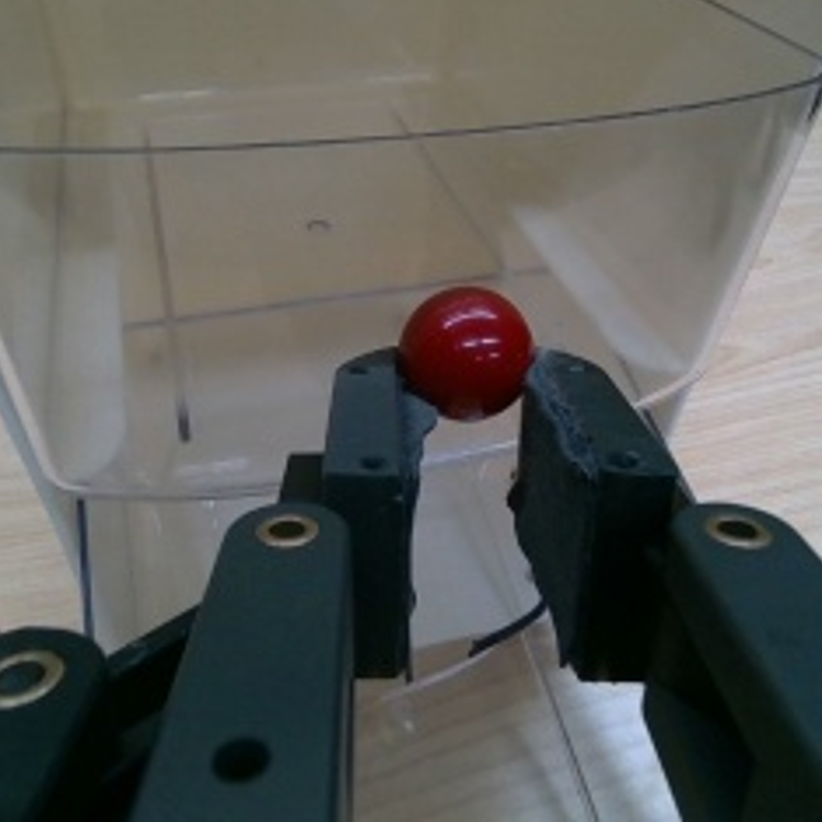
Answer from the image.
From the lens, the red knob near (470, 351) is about 4 inches away.
